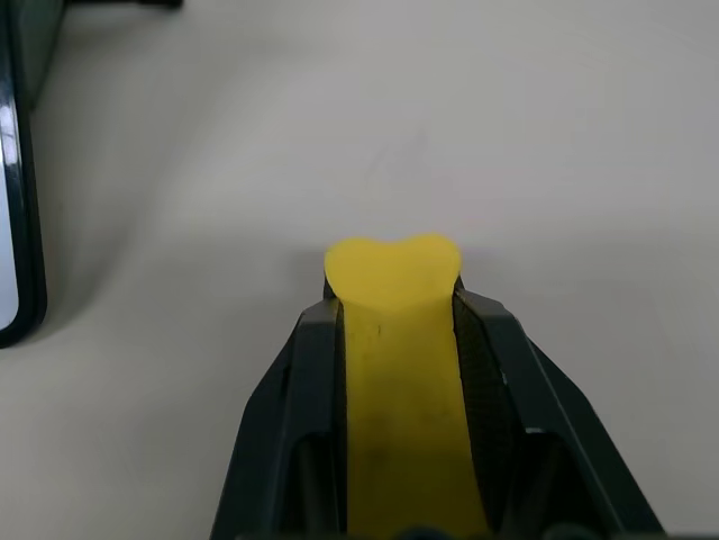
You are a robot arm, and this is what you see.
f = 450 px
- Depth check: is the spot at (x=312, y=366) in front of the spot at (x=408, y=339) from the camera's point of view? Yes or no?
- Yes.
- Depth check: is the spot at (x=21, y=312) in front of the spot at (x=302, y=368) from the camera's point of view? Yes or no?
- No.
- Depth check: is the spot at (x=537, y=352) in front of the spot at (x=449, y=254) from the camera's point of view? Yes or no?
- Yes.
